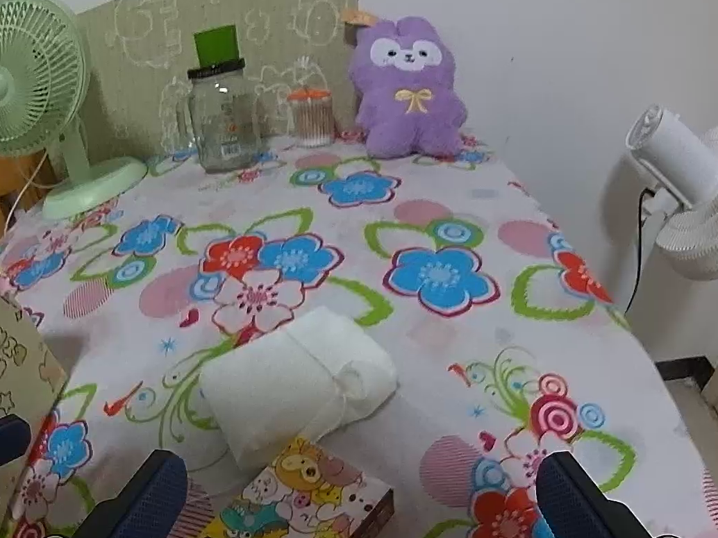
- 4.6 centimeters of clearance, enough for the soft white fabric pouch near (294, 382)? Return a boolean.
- false
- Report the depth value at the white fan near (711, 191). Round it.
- 44 centimeters
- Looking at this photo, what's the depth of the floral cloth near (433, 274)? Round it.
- 30 centimeters
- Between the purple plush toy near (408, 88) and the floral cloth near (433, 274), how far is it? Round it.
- 29 centimeters
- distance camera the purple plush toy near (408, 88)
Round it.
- 45 centimeters
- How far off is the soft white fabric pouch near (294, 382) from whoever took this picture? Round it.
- 20 centimeters
